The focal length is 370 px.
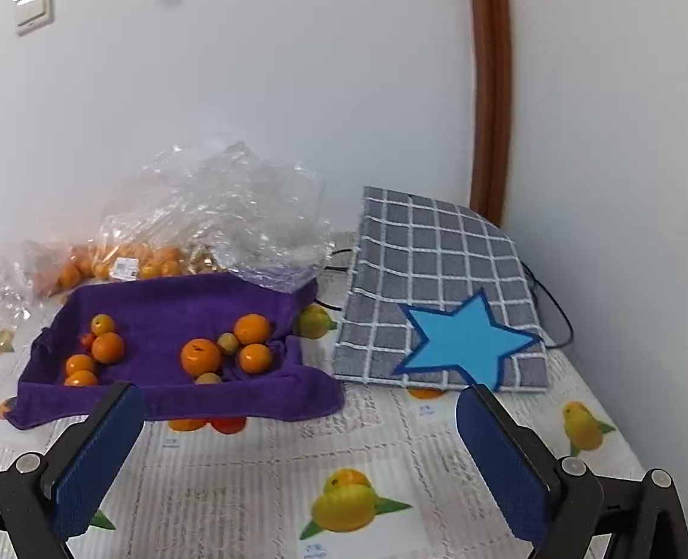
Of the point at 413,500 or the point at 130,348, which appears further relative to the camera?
the point at 130,348

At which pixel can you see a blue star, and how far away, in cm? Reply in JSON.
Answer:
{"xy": [467, 342], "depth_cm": 38.7}

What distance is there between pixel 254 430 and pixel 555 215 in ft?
1.699

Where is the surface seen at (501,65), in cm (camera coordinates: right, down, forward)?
(28.6, -36.7, 52.3)

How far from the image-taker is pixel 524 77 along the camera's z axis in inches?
19.55

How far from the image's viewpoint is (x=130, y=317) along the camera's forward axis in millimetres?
449

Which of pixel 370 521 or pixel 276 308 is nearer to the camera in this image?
pixel 370 521

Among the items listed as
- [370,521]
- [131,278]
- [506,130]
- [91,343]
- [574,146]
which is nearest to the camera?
[370,521]

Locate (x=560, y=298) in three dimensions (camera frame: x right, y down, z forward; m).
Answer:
(0.346, 0.030, 0.512)

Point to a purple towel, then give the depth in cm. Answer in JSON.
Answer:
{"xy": [167, 314], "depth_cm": 46.0}

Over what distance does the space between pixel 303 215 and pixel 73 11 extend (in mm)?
558

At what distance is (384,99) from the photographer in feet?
1.910

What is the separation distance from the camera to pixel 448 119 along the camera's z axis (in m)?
0.619

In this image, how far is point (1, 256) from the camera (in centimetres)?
43.9

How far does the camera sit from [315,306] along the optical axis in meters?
0.486

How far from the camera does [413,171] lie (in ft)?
2.167

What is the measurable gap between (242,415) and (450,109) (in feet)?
1.970

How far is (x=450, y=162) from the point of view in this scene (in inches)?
26.12

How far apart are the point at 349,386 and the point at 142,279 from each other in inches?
13.04
